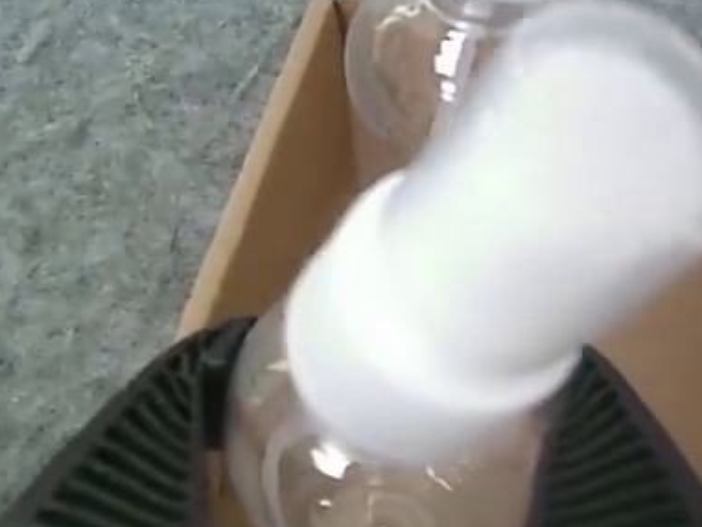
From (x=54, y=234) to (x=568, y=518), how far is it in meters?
0.217

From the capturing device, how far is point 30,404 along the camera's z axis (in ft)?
0.813

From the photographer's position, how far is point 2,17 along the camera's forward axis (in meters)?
0.305

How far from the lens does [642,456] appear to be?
97mm

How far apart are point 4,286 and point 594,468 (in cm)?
21.5

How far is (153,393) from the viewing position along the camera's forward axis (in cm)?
11.2

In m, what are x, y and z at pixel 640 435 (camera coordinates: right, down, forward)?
(0.035, 0.021, 0.100)

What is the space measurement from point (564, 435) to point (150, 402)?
53mm

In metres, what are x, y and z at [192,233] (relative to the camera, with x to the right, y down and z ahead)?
(-0.050, -0.010, 0.267)

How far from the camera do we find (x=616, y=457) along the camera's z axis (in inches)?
3.83

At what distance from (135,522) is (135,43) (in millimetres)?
238

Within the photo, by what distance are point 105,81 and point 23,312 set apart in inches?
3.38

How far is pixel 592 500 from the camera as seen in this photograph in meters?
0.093

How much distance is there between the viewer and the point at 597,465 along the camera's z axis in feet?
0.316

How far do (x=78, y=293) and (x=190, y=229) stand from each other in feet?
0.126

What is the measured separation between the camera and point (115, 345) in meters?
0.253

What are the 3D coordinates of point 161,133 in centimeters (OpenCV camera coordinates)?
(-6.4, -4.4, 28.3)

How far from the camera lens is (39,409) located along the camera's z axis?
9.72 inches
